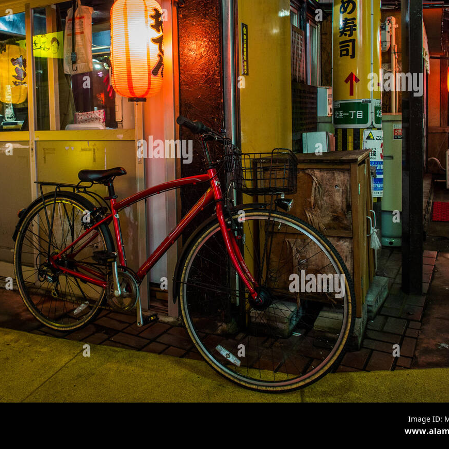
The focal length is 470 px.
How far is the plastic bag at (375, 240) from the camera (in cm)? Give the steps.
Endpoints: (371, 228), (378, 249)
Real span ≈ 24.2 cm
Span in the image = sqrt((378 - 371)^2 + (249 - 228)^2) = 22 px
Depth = focal length * real span / span in the image = 470 * 24.2 / 22 = 517.0 cm
